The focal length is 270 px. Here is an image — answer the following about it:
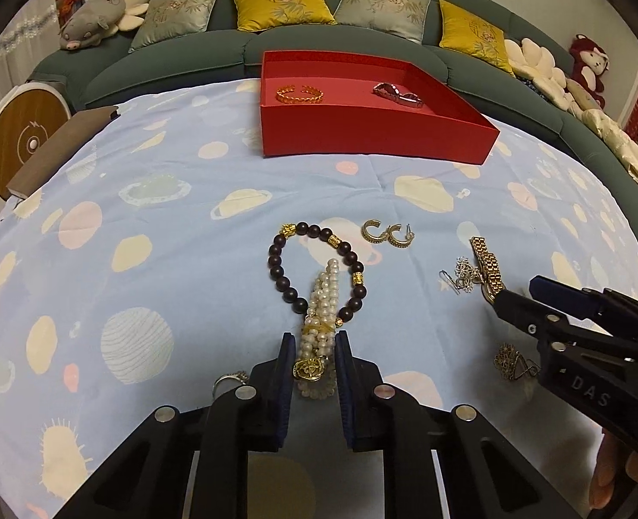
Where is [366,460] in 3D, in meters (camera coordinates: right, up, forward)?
(0.023, -0.096, 0.101)

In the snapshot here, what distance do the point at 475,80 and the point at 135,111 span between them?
3.448ft

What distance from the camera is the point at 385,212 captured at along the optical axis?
0.191 m

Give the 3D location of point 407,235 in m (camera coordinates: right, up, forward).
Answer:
(0.062, 0.017, 0.180)

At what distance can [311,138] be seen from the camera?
0.685 feet

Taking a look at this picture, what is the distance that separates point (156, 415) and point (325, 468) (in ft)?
0.272

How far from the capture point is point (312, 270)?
0.521 feet

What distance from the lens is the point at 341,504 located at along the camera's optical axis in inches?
3.40

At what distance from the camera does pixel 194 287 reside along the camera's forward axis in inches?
5.72

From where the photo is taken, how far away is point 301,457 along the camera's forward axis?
0.329 feet

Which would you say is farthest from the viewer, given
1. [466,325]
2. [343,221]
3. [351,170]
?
[351,170]

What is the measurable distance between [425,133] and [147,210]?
0.810 ft

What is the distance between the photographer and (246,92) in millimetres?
305

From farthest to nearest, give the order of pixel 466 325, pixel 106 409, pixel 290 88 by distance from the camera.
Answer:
pixel 290 88
pixel 466 325
pixel 106 409

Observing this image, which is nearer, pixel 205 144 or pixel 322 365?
pixel 322 365

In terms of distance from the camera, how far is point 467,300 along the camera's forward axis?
155mm

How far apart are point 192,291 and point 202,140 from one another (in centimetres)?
17.1

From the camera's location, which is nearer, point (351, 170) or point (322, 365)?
point (322, 365)

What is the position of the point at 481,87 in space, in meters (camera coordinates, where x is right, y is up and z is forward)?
(0.602, 0.656, 0.707)

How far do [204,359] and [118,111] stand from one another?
1.488ft

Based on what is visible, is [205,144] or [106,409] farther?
[205,144]

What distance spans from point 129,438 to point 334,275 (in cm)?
12.2

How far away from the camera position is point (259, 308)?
0.467 feet
